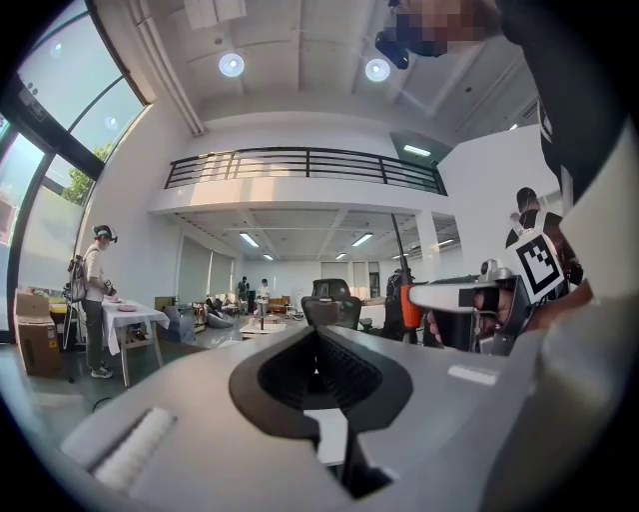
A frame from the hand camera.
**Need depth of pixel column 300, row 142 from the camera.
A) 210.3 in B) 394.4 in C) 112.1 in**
C

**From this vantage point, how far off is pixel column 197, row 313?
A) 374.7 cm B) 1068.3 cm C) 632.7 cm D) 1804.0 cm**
A

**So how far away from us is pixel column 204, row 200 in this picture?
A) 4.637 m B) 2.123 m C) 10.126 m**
B

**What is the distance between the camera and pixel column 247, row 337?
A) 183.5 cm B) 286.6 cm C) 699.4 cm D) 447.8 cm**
A

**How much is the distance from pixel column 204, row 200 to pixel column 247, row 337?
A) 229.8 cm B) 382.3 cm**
A

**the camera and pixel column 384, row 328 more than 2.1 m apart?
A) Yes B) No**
B

